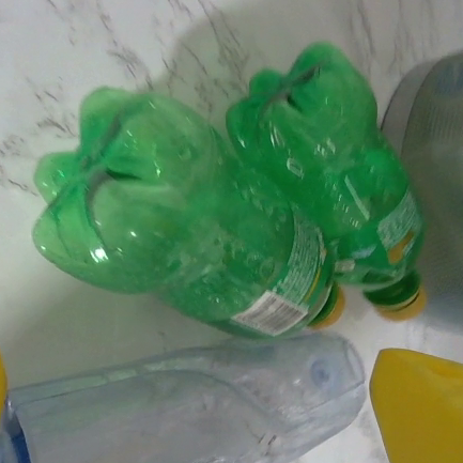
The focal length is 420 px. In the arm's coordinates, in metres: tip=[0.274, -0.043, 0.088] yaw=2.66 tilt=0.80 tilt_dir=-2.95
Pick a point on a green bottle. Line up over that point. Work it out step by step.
Green bottle: at (157, 212)
Spot straight below the gripper: (58, 306)
Error right in the image ≈ 0.004 m
Error up in the image ≈ 0.036 m
Image right, in the arm's axes = (cos(yaw), sin(yaw)) = (cos(2.66), sin(2.66)) = (-0.886, 0.463)
Image up, in the arm's axes = (-sin(yaw), cos(yaw)) = (-0.463, -0.886)
Move = error right × image right + error up × image up = 0.004 × (-0.886, 0.463) + 0.036 × (-0.463, -0.886) = (-0.020, -0.030) m
New position = tip + move = (0.274, -0.043) + (-0.020, -0.030) = (0.254, -0.073) m
Distance to move = √((-0.020)² + (-0.030)²) = 0.036 m
Lined up already (within 0.02 m)? 0.036 ≥ 0.02, so no
